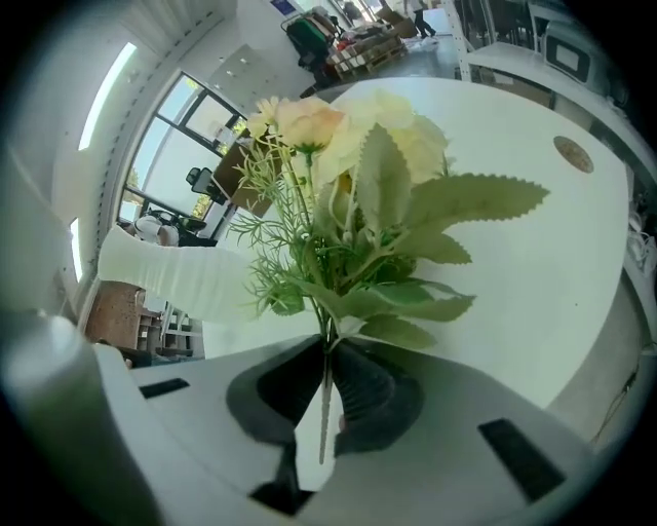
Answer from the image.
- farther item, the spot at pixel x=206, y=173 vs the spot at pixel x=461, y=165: spot at pixel x=206, y=173
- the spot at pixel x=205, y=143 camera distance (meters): 2.13
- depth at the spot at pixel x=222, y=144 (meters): 2.33
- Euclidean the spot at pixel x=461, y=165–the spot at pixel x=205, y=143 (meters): 3.93
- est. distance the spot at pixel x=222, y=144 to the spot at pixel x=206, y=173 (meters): 0.83
